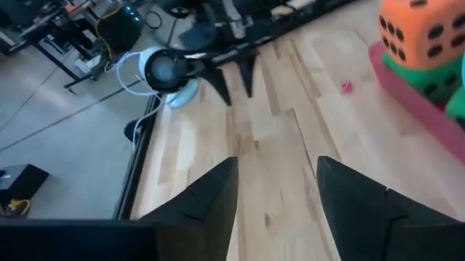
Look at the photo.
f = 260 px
Would an arrow drawn from the gripper pointing toward the orange die located at 432,10 aim to the right or left?
Answer:
right
To approach the orange die located at 432,10, should a gripper at the image's centre head right or left in the picture?
Answer:
right
